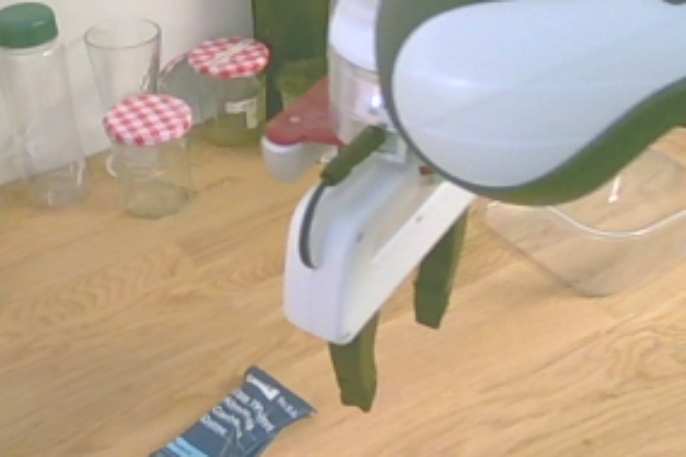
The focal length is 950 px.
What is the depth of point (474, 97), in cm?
30.5
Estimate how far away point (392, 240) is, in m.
0.478
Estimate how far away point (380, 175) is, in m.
0.455
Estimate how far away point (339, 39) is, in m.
0.448
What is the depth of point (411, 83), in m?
0.321
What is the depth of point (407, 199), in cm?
48.0
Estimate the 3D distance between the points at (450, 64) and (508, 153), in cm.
3.5
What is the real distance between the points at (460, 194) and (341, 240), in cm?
12.9
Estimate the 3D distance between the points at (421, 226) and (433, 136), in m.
0.183
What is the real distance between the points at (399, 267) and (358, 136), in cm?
8.3
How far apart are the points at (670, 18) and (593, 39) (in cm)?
2.1
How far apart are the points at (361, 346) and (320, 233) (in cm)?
11.0
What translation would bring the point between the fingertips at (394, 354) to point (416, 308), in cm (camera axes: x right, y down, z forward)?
1.9, -2.8, 2.4
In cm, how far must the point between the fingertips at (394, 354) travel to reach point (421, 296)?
4.4
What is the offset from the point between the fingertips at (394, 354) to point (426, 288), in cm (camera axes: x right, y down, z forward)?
2.2, -4.1, 0.9
